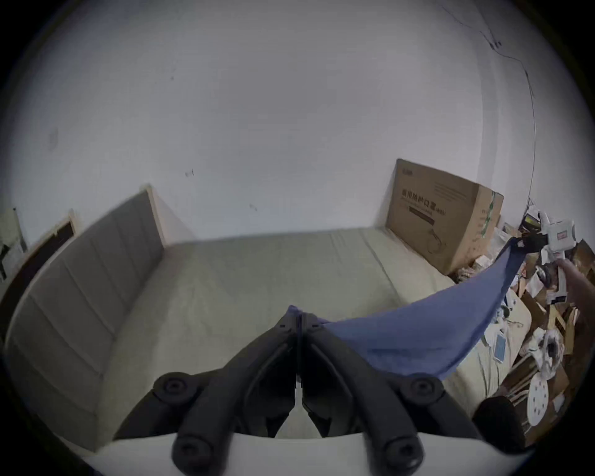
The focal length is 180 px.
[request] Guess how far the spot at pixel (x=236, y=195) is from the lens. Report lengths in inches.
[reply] 35.0
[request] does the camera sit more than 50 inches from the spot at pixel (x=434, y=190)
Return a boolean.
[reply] false
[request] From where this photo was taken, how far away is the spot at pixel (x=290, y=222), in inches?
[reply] 40.7
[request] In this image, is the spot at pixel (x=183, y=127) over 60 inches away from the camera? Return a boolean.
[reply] false
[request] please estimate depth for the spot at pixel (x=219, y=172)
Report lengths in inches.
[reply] 31.9
